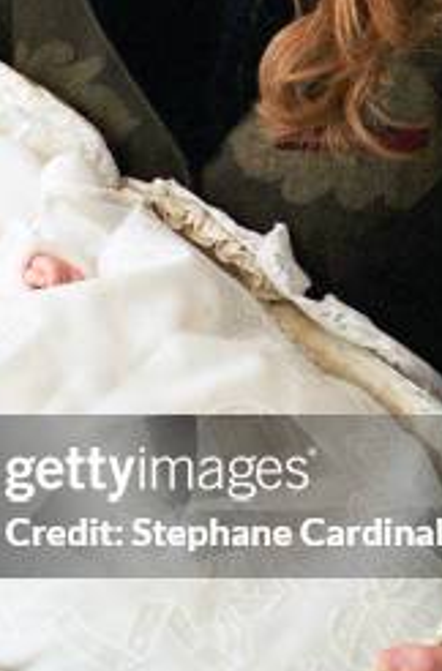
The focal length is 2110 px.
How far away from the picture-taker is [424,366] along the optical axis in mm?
1092

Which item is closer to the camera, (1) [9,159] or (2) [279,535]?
(2) [279,535]

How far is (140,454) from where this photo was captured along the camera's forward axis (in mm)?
969

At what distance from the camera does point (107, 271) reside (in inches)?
42.3

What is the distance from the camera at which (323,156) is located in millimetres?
1121

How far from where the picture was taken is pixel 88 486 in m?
0.95

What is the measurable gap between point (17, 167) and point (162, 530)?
32 cm

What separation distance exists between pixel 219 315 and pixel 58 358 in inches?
3.9

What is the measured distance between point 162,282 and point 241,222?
135mm

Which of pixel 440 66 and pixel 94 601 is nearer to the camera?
pixel 94 601

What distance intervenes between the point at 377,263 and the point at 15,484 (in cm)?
28

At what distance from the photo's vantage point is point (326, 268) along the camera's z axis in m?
1.13

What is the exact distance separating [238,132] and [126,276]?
168 mm

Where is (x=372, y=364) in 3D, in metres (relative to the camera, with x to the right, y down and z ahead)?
(0.08, 0.01, 1.08)

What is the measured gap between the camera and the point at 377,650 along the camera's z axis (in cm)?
93

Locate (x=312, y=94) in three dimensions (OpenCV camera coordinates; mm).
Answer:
(48, -128, 1117)

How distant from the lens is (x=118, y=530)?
93cm

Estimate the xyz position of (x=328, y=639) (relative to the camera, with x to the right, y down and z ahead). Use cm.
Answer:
(5, 13, 92)

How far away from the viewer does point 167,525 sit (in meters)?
0.94

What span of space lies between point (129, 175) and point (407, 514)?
1.05 ft

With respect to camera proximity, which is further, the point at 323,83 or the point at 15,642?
the point at 323,83
